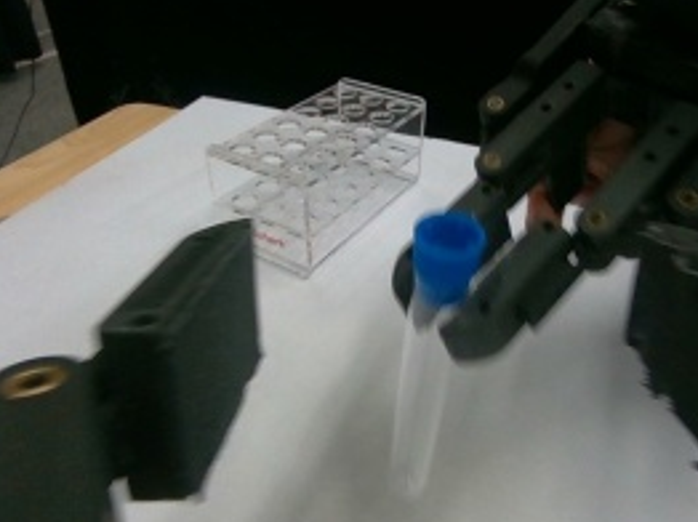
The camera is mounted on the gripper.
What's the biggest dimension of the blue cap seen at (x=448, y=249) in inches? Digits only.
0.9
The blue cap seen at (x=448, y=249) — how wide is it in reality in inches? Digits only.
0.6
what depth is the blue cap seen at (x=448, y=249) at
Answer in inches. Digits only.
5.6
